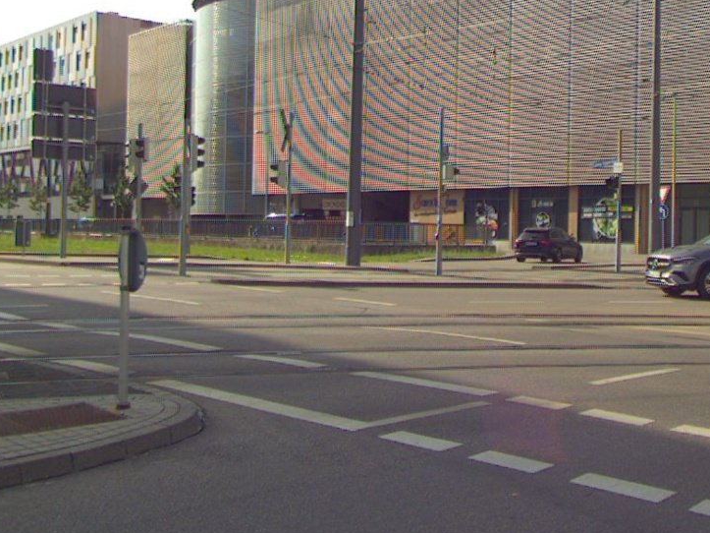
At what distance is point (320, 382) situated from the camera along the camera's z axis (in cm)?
806

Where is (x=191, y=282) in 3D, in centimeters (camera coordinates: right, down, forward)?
(-316, 30, 1861)

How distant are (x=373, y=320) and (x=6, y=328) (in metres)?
4.65

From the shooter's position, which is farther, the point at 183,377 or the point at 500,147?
the point at 500,147

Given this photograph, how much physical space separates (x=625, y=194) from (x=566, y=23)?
40.2ft

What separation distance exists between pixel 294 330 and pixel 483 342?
7.50 feet

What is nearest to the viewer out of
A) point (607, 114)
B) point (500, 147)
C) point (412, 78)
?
point (607, 114)

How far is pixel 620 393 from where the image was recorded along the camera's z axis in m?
7.78

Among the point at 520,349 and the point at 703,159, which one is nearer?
the point at 520,349

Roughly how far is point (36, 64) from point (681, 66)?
43843 mm

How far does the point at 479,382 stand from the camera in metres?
8.07

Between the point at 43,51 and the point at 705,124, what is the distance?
43.0 metres

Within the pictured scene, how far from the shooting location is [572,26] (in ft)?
215

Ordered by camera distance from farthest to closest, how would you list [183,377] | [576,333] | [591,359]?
[576,333] → [591,359] → [183,377]

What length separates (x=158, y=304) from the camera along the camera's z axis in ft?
48.1

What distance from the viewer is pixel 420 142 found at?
77020 mm

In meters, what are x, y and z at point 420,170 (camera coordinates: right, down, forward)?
(5.28, -7.43, 77.30)

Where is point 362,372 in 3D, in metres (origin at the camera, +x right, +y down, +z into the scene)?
(0.07, 0.89, 8.57)

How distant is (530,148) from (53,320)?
5907 centimetres

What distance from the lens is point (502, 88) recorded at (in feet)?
233

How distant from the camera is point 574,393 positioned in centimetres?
776

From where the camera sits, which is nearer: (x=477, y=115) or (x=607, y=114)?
(x=607, y=114)

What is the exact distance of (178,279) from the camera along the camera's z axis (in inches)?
755
